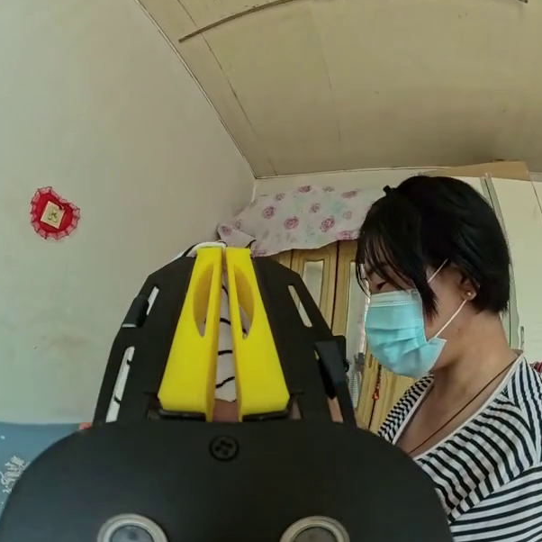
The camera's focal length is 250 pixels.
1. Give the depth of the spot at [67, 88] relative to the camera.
That's 0.91m.
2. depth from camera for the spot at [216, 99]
Depth: 2.04m.
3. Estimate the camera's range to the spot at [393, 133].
I'd estimate 2.08m.
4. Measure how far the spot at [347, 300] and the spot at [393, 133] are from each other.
About 1.63m apart.
